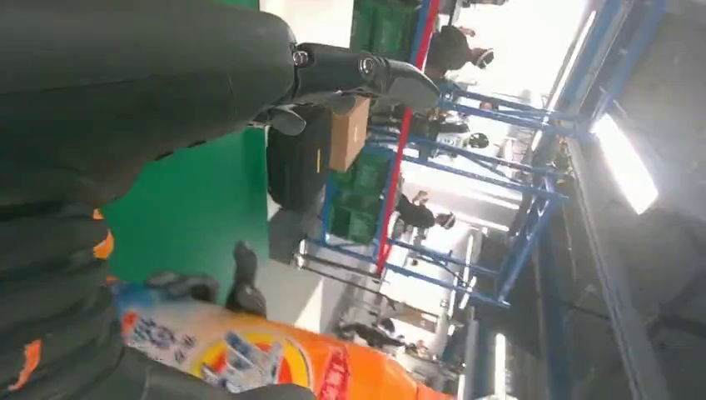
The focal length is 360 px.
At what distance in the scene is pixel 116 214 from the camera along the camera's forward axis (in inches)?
20.52

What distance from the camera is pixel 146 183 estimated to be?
0.56 m
